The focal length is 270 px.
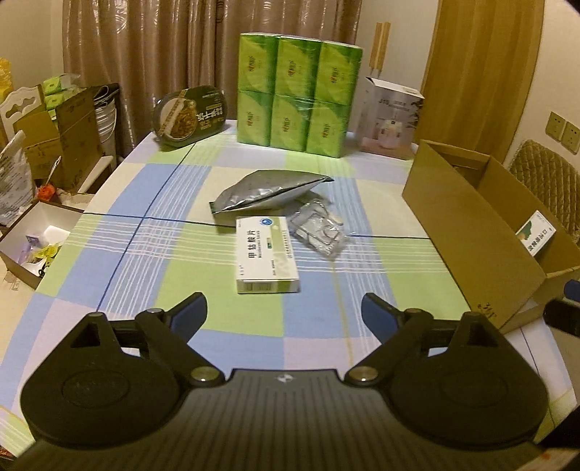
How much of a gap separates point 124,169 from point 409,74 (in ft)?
2.864

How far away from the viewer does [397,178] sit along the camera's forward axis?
22.46 inches

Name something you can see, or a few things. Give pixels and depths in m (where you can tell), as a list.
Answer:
- cardboard box (468, 232): 0.322 m
- quilted chair (547, 192)
- dark oval food tray (190, 118): 0.555 m
- green tissue multipack (295, 92): 0.515 m
- white appliance box (392, 118): 0.584 m
- silver foil pouch (266, 191): 0.384 m

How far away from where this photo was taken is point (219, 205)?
37.5 centimetres

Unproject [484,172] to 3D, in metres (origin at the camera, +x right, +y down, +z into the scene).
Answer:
(0.448, -0.132, 0.480)

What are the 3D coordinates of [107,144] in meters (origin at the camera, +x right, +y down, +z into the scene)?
(-0.991, -0.486, 1.225)

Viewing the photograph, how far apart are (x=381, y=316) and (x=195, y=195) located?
393mm

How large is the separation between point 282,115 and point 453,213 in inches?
15.60

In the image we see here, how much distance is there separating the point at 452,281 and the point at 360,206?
208 mm

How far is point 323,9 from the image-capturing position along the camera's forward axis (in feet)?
3.479

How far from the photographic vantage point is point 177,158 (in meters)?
0.528

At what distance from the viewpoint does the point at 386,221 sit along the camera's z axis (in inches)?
17.54

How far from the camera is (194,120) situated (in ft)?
1.853

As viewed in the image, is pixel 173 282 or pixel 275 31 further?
pixel 275 31

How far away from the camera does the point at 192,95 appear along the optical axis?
54.0 cm

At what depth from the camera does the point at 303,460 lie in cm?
3.6

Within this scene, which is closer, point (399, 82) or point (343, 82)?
point (343, 82)

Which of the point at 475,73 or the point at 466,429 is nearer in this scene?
the point at 466,429
